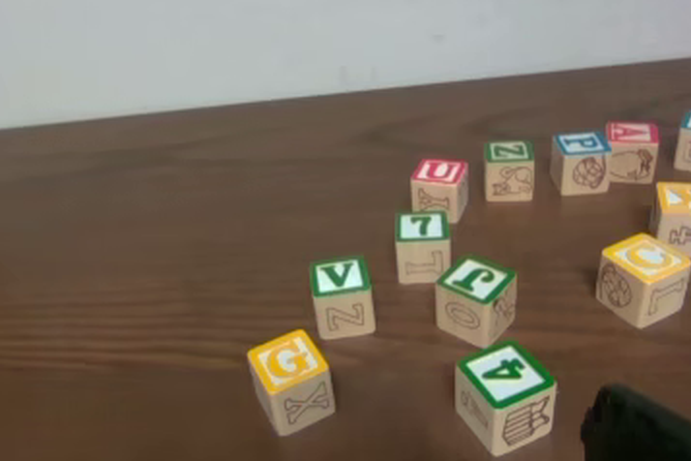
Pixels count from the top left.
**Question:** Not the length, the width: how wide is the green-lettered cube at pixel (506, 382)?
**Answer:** 42 millimetres

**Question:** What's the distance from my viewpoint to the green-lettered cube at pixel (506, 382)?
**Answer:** 259 millimetres

